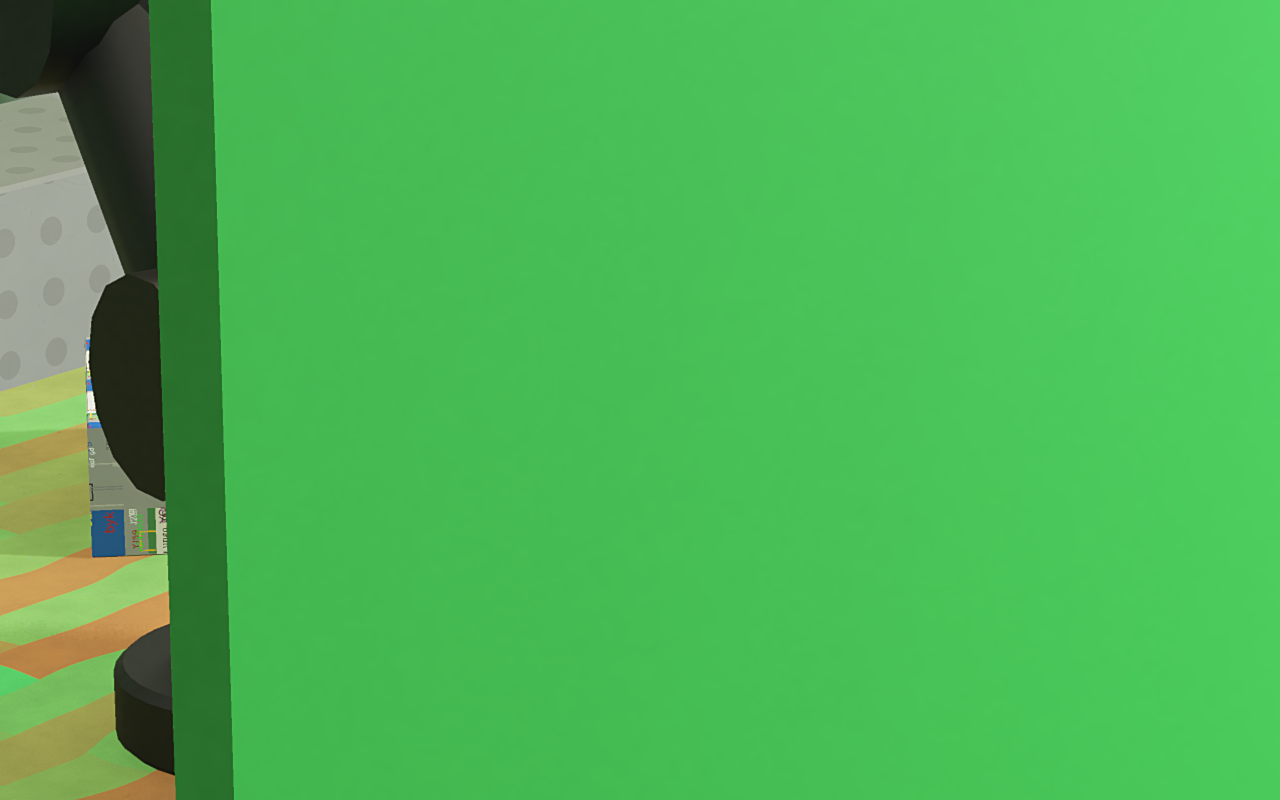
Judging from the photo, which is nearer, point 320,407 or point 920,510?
point 320,407

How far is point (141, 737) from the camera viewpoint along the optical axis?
1.62m

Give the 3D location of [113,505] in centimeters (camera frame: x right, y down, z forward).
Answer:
(-25.3, 5.1, 186.7)

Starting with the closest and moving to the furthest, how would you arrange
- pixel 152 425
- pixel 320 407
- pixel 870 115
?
1. pixel 320 407
2. pixel 870 115
3. pixel 152 425

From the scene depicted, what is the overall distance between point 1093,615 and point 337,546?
14.27 inches

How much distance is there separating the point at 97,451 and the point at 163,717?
0.28m

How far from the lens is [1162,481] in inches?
49.09

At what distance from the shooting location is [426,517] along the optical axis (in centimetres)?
96.3

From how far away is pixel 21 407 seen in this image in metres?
2.11

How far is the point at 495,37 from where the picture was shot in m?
0.95

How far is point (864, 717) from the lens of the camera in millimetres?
1136

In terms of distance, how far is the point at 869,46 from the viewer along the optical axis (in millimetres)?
1074

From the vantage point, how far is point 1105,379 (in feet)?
3.96

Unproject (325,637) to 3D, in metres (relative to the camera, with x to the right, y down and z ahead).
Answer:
(-0.076, 0.057, 0.942)

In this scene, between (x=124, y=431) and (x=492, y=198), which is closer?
(x=492, y=198)

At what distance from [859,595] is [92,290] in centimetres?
214.1

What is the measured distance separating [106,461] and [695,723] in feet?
2.75

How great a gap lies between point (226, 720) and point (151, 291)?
0.66m

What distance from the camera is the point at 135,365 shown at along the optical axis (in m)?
1.59

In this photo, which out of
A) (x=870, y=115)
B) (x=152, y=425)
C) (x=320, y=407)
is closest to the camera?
(x=320, y=407)

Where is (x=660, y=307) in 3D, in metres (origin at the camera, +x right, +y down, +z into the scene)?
(0.005, -0.024, 1.022)

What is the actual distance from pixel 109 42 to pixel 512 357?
676 millimetres

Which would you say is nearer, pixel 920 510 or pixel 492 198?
pixel 492 198
